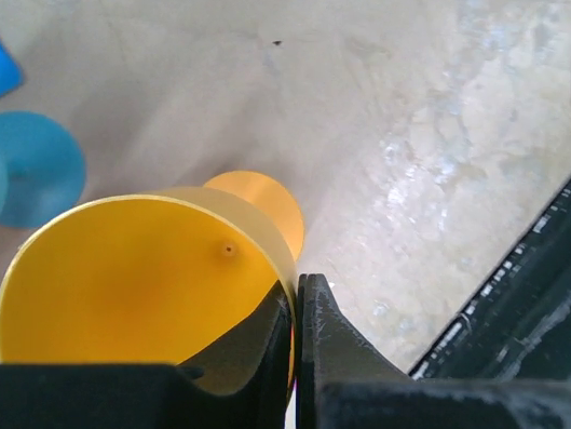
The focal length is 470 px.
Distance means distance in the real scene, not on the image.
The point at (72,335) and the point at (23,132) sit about 206 mm from each other.
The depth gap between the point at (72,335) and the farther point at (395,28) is 169 mm.
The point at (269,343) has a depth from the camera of 91 mm.
